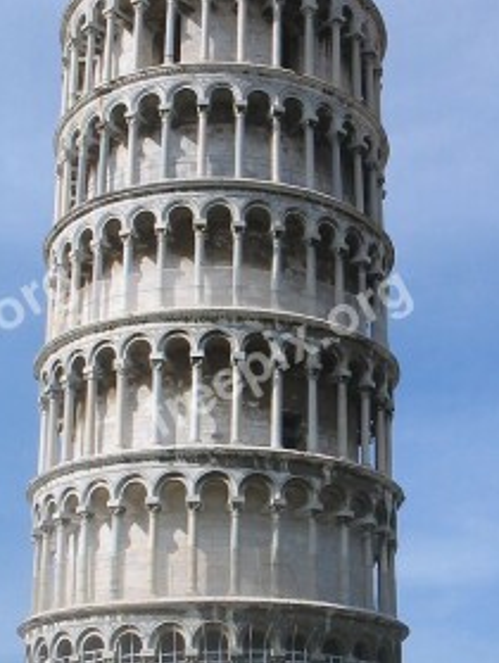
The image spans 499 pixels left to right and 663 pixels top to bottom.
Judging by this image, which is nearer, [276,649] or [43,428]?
[276,649]

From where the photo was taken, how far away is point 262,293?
1611 inches

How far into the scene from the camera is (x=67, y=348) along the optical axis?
4195 centimetres

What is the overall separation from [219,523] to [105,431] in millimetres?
4913

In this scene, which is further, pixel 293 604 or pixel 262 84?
pixel 262 84

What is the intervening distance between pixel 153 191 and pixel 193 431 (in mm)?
7969

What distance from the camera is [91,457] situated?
39.4 metres

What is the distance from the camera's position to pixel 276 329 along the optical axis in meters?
40.0

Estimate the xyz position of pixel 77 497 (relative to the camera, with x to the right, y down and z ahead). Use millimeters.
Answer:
(-5079, 4918, 39650)

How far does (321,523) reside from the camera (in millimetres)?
39356

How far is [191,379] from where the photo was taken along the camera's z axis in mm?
39801

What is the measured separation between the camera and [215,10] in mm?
45240

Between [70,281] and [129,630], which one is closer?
[129,630]

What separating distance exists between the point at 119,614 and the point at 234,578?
10.8 ft

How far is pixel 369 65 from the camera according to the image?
155ft

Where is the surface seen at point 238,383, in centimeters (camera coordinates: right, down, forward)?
(-31, 154, 3932)

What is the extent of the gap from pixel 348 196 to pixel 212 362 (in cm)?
847

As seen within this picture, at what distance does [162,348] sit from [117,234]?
4650 millimetres

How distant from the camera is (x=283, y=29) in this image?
151 ft

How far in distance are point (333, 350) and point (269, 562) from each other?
716 centimetres

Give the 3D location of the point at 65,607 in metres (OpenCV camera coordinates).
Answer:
(-5.32, 7.96, 38.57)
